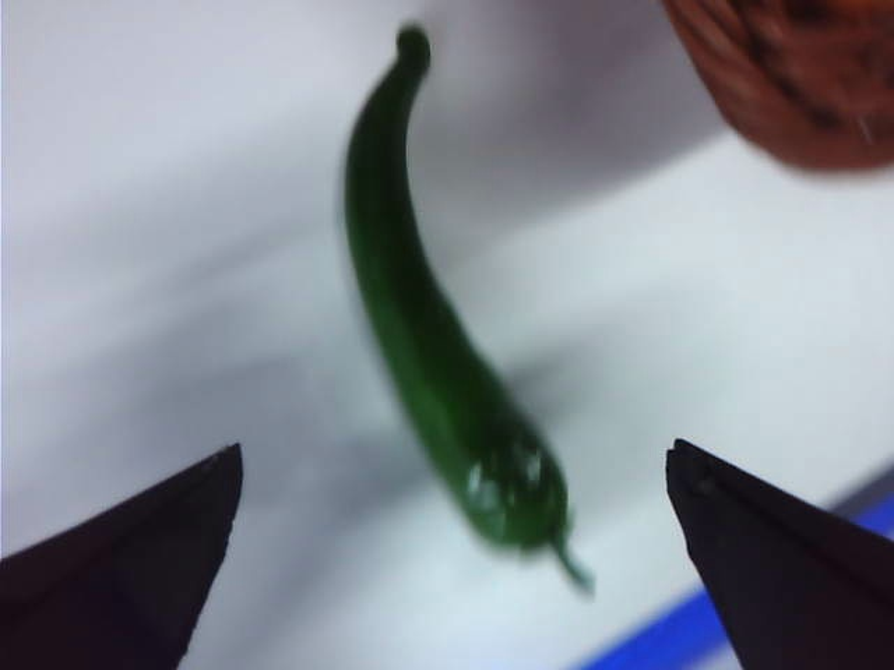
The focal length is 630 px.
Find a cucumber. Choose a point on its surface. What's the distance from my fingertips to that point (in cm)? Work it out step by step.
Where the fingertips would meet: pixel (457, 464), depth ≈ 13.3 cm
Cucumber: pixel (426, 328), depth ≈ 17.1 cm
Ahead = object depth - fingertip depth = 17.1 - 13.3 = 3.8 cm
Right of the fingertips ≈ -0.8 cm
Down from the fingertips ≈ -2.9 cm
Total distance = sqrt(ahead^2 + right^2 + down^2) = sqrt(3.8^2 + (-0.8)^2 + (-2.9)^2) = 4.8 cm
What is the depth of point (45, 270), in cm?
19.9
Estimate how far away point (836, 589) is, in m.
0.08
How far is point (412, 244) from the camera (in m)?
0.18
